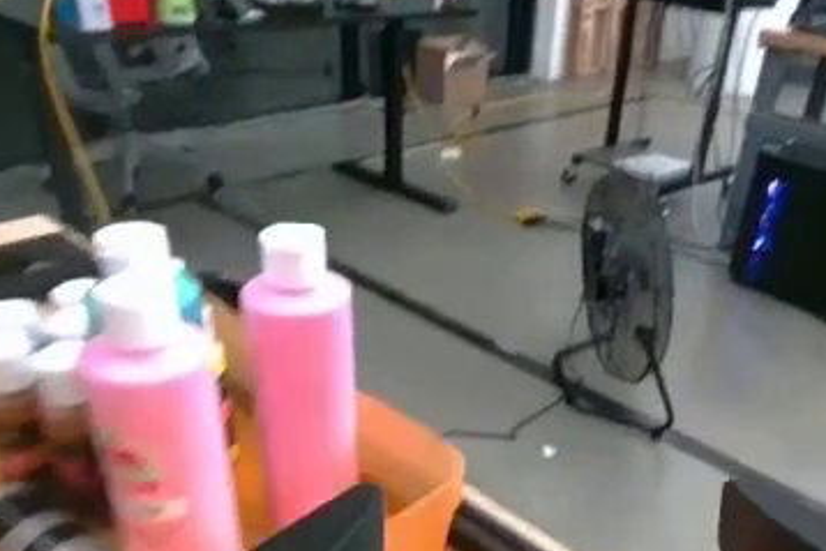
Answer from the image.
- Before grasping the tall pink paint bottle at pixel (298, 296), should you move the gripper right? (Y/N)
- N
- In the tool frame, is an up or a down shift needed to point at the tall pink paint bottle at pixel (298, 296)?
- In the end effector's frame, pointing straight at the tall pink paint bottle at pixel (298, 296) requires the gripper to move down.
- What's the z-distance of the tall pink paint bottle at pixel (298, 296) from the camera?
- The z-distance from the camera to the tall pink paint bottle at pixel (298, 296) is 33.1 centimeters.
